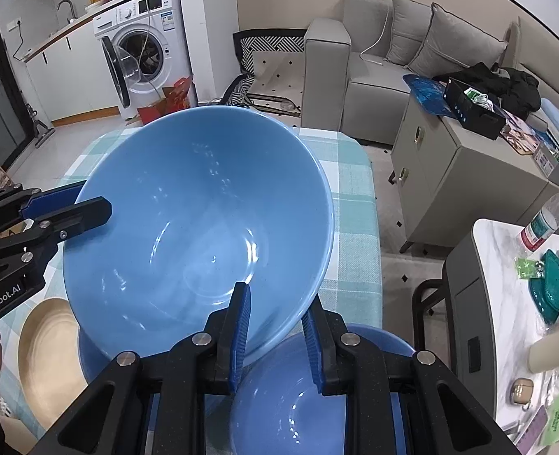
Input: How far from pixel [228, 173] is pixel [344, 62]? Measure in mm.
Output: 943
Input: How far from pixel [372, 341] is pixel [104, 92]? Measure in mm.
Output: 2095
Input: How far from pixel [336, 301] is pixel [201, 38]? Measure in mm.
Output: 1375
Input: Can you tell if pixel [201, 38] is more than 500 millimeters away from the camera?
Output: Yep
